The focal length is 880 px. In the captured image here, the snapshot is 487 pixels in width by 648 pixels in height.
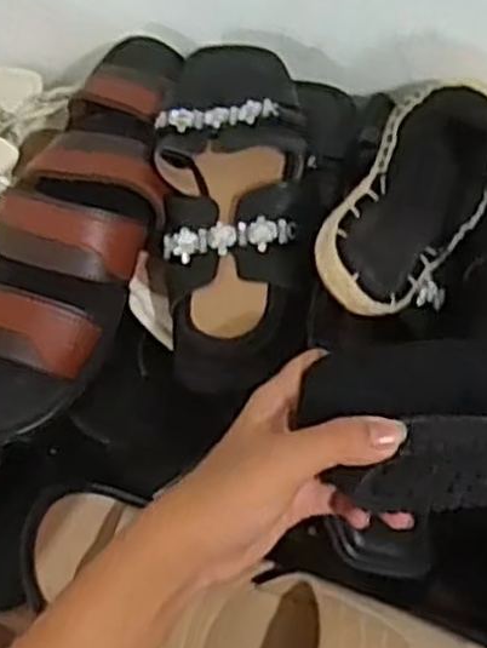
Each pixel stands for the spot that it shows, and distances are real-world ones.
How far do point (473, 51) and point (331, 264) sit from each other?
0.257 m

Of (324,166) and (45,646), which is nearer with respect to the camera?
(45,646)

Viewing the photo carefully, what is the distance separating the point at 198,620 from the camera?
518mm

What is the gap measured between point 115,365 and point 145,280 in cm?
6.1

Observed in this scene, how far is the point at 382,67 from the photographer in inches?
26.30

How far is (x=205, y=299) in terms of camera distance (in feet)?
1.755

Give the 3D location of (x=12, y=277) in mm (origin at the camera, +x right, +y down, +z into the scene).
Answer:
(-155, -31, 585)

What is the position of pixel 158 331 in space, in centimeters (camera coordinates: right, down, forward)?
(-5.8, 0.5, 59.4)

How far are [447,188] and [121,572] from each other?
1.070ft

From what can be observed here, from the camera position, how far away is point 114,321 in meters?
0.580

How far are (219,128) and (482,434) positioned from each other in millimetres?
298

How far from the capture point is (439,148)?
568 millimetres

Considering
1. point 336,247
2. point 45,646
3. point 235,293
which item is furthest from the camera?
point 235,293

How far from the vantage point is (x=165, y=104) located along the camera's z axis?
2.016ft

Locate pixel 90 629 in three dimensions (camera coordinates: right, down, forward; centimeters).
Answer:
(-6.2, 12.2, 36.1)

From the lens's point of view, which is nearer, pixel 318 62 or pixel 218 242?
pixel 218 242

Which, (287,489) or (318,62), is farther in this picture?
(318,62)

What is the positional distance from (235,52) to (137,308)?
8.12 inches

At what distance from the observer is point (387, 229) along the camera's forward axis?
505mm

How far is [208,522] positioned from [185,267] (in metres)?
0.216

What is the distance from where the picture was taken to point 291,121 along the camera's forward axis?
59.3cm

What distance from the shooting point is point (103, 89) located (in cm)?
65.8

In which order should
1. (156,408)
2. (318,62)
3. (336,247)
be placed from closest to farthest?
1. (336,247)
2. (156,408)
3. (318,62)
